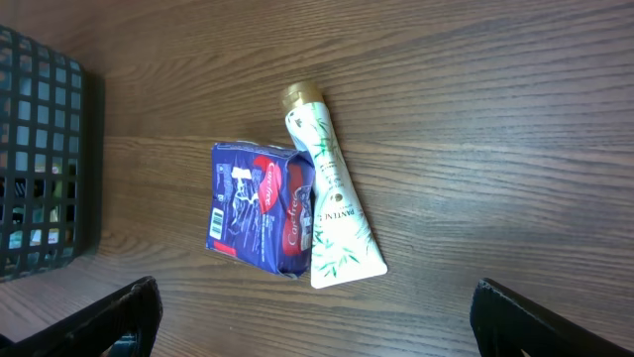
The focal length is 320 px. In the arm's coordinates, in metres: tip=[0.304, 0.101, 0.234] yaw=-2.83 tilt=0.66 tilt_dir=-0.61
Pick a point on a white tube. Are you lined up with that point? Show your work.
White tube: at (347, 261)
Where the gripper would land if lowered straight down: (421, 231)
Gap right in the picture ≈ -0.066 m
Gap up in the picture ≈ -0.029 m
Picture right, in the arm's axes = (cos(yaw), sin(yaw)) = (cos(-2.83), sin(-2.83)) = (-0.952, -0.307)
Picture up, in the arm's axes = (-sin(yaw), cos(yaw)) = (0.307, -0.952)
Move = gap right × picture right + gap up × picture up = -0.066 × (-0.952, -0.307) + (-0.029) × (0.307, -0.952) = (0.054, 0.048) m
Target = tip + move = (0.304, 0.101) + (0.054, 0.048) = (0.358, 0.149) m
Distance to move = √(0.054² + 0.048²) = 0.072 m
Lined up (within 0.02 m)? 0.072 ≥ 0.02, so no
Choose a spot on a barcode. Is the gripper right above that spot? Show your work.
Barcode: at (216, 213)
Where the gripper would land if lowered straight down: (421, 231)
Gap right in the picture ≈ -0.211 m
Gap up in the picture ≈ 0.014 m
Picture right, in the arm's axes = (cos(yaw), sin(yaw)) = (cos(-2.83), sin(-2.83)) = (-0.952, -0.307)
Picture up, in the arm's axes = (-sin(yaw), cos(yaw)) = (0.307, -0.952)
Move = gap right × picture right + gap up × picture up = -0.211 × (-0.952, -0.307) + 0.014 × (0.307, -0.952) = (0.205, 0.051) m
Target = tip + move = (0.304, 0.101) + (0.205, 0.051) = (0.509, 0.152) m
Distance to move = √(0.205² + 0.051²) = 0.211 m
Lined up (within 0.02 m)? 0.211 ≥ 0.02, so no
